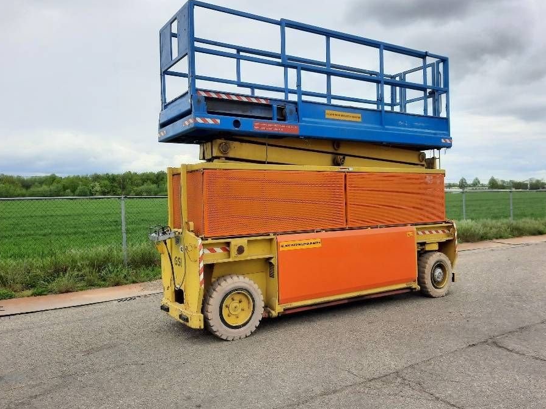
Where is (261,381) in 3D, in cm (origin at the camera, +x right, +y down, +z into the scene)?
(-11, 164, 438)

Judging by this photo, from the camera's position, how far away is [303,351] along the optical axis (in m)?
5.20

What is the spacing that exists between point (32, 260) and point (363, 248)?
20.2 ft

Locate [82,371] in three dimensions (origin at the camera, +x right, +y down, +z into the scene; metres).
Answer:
(-1.92, 1.68, 4.75)

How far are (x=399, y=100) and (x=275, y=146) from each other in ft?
12.5

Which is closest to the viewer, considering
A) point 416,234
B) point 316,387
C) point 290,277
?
point 316,387

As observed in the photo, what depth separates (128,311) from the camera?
708 centimetres

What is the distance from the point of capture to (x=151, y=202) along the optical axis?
29555mm

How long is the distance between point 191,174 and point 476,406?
3.99 metres

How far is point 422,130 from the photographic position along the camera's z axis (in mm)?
8162

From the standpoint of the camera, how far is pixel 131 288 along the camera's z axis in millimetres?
8586

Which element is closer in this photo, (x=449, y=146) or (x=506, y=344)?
(x=506, y=344)

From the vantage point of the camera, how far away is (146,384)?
4372 millimetres

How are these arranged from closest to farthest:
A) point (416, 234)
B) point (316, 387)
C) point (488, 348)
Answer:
point (316, 387) < point (488, 348) < point (416, 234)

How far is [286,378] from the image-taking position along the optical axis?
14.5 feet

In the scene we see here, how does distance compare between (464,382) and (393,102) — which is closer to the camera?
(464,382)

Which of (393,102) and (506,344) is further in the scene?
(393,102)

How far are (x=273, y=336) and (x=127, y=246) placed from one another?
5.45 m

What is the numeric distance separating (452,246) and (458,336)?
9.58ft

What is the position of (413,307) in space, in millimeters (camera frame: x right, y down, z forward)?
(2106, 1546, 7102)

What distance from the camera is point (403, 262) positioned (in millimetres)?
7293

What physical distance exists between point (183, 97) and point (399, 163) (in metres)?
3.96

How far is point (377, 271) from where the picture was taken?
22.9ft
